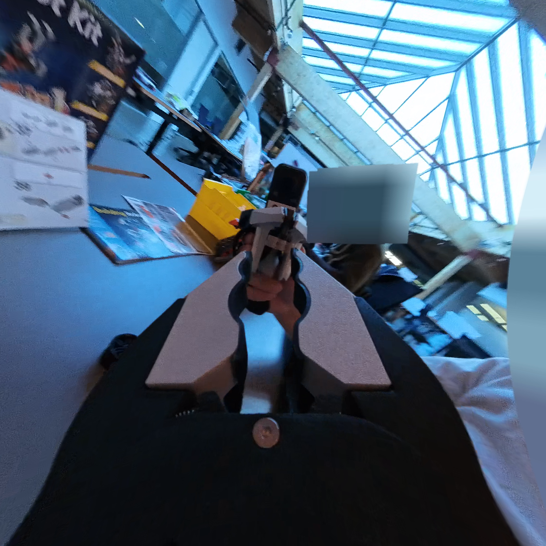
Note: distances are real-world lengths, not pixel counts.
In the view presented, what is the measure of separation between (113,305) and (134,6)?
19.270ft

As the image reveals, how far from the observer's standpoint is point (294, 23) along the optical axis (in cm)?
497.0

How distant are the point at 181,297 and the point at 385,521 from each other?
34.3cm

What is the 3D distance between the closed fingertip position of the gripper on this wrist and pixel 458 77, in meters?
6.87

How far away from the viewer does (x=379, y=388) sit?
62 mm

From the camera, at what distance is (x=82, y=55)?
23.2 centimetres

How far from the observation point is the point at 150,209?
481 mm

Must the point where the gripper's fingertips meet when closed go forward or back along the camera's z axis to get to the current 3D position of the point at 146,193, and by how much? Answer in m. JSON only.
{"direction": "forward", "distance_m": 0.377}

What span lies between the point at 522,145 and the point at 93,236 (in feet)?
21.87

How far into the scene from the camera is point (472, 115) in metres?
4.74

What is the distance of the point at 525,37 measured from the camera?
345.0 centimetres

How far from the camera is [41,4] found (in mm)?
189

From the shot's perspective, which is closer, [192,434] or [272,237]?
[192,434]

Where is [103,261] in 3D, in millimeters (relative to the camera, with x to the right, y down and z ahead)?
(-216, -15, 293)

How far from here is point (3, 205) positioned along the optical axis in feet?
0.73

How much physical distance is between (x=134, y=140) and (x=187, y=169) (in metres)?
3.05

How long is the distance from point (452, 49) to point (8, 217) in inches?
260.82

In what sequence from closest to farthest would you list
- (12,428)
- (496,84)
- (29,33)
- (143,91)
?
(12,428), (29,33), (143,91), (496,84)

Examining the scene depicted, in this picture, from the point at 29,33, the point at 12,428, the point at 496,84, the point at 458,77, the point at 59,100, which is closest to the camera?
the point at 12,428

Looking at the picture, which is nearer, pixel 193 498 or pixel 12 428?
pixel 193 498

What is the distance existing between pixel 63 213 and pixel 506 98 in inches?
257.71

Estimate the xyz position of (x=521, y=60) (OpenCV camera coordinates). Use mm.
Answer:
(3901, -3338, 3602)

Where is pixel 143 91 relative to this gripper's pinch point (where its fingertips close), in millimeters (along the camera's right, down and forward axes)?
(-1071, -1487, 1742)

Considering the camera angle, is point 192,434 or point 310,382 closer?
point 192,434

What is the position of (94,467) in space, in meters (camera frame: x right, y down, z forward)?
(-0.038, 0.041, 0.048)

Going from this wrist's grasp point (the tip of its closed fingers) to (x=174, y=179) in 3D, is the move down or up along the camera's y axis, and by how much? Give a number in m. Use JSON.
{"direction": "up", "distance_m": 0.293}

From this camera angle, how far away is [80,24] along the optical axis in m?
0.21
